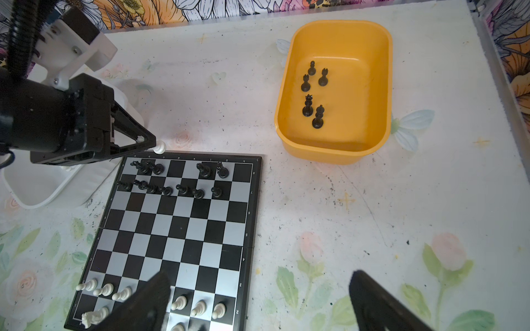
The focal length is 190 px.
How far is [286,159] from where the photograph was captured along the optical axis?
0.335 meters

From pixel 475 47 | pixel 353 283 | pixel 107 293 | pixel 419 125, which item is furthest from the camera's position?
pixel 475 47

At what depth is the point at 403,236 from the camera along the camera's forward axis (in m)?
0.271

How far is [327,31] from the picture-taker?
34.7 centimetres

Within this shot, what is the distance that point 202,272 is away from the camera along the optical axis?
11.06 inches

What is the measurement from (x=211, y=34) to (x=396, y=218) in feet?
1.802

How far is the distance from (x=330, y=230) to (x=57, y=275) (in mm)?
486

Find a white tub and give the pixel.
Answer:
(37, 189)

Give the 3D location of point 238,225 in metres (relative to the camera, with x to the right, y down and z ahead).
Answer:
(-0.034, 0.076, 0.295)

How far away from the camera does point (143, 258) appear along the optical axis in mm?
301

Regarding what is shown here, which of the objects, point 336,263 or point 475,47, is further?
point 475,47

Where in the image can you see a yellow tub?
[333, 149]

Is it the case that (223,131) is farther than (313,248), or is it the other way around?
(223,131)

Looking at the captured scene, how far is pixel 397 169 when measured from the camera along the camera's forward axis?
30.1cm

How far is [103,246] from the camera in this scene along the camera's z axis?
0.318 meters

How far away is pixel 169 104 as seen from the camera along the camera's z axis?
0.419 meters

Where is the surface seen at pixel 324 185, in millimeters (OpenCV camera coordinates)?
(108, 18, 310)

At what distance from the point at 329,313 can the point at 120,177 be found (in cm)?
41.9

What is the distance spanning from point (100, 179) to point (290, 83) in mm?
406
